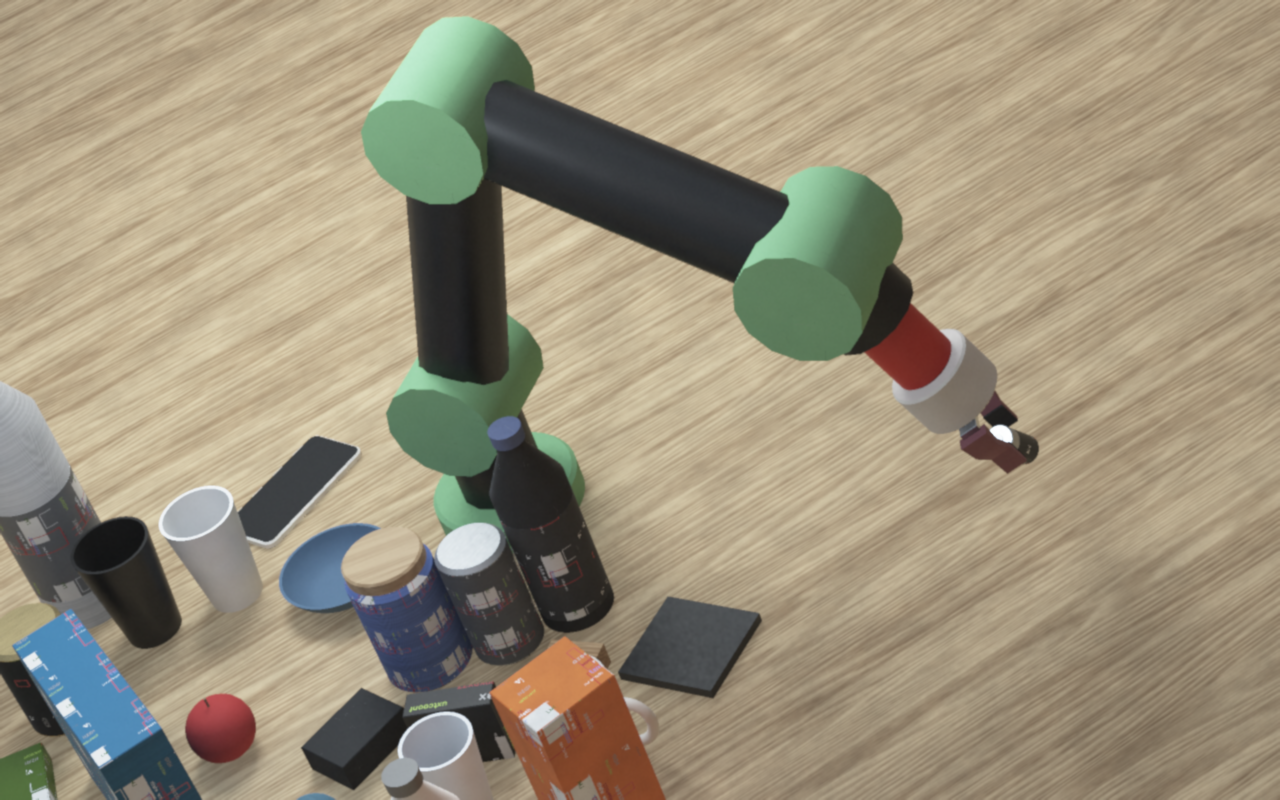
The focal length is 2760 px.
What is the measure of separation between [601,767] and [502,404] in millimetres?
480

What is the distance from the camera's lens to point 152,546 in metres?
2.594

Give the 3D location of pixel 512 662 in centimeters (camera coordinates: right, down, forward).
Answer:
(-11.4, 23.5, 247.0)

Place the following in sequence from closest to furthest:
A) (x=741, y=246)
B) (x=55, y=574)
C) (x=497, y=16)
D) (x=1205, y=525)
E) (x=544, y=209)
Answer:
(x=741, y=246) → (x=1205, y=525) → (x=55, y=574) → (x=544, y=209) → (x=497, y=16)

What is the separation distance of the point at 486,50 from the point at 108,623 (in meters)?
0.747

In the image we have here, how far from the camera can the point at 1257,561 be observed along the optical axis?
231.2 cm

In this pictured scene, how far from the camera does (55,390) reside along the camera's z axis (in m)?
3.022

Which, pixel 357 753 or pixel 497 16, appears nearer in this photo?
pixel 357 753

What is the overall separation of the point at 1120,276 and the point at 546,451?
1.886 feet

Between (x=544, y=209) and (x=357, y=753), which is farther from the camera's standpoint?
(x=544, y=209)

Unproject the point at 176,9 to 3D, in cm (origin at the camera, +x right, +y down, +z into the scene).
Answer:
(-60.8, -51.2, 362.6)

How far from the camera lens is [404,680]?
2468mm

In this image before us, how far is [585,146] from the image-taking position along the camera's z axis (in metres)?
2.250

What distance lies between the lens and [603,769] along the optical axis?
2.133 meters

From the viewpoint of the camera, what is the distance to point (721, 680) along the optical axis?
2.379m

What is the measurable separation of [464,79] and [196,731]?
25.07 inches

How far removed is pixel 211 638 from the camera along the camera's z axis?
8.607 ft
